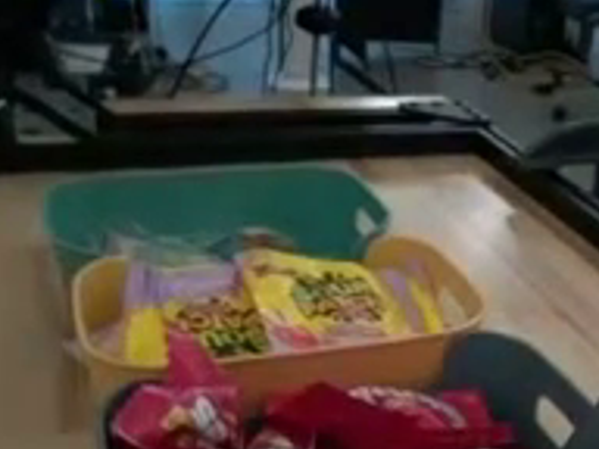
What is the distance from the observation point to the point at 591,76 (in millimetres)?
4521

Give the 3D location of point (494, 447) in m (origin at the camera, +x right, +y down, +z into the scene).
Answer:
(0.064, 0.074, 0.333)

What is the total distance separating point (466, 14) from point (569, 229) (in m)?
4.633

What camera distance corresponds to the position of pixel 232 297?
42.6 cm

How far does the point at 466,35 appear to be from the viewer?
4913 mm

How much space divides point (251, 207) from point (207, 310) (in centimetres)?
14.9

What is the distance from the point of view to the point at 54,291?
0.568 meters

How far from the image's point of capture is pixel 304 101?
0.867 metres

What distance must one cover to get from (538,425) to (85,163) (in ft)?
1.529

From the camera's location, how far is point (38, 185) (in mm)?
721

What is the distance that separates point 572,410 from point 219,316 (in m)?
0.140

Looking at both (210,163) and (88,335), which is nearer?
(88,335)

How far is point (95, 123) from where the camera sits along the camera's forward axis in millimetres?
774

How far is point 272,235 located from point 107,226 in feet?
0.257

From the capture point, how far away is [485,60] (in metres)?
4.599

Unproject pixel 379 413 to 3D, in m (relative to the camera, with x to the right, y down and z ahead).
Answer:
(0.027, 0.063, 0.346)

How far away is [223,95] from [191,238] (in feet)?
1.232

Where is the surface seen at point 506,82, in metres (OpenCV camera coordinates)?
(0.912, -0.628, 4.439)

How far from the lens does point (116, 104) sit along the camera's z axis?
0.821m
